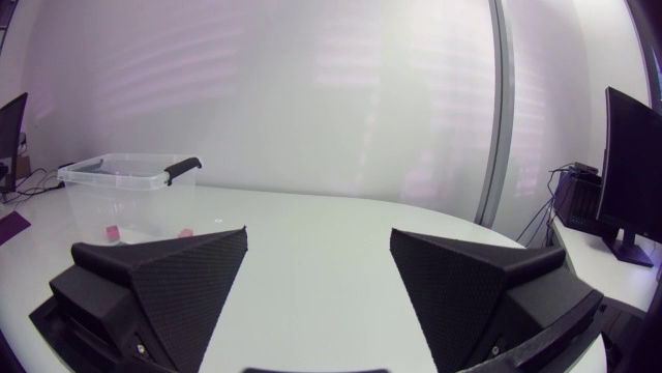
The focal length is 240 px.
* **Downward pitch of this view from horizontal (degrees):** 16 deg
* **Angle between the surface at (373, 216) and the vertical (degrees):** 90 deg
